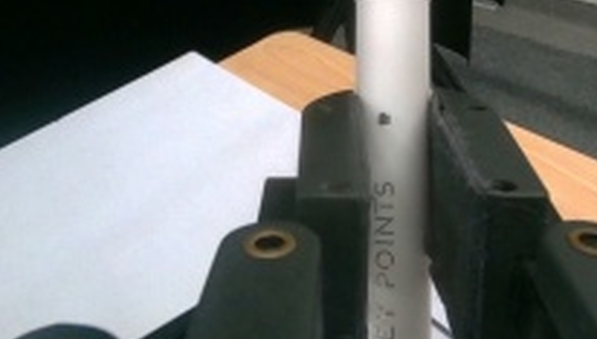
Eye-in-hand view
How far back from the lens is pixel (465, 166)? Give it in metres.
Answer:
Approximately 0.083 m.
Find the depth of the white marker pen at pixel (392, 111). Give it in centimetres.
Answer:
Approximately 10.3 cm.
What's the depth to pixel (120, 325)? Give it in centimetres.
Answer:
Approximately 32.7 cm.
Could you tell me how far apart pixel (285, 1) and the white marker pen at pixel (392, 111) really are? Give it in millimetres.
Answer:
Approximately 1129 mm.
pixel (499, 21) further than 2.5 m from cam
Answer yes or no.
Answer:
No.
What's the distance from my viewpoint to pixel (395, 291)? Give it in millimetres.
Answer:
Approximately 100 mm.
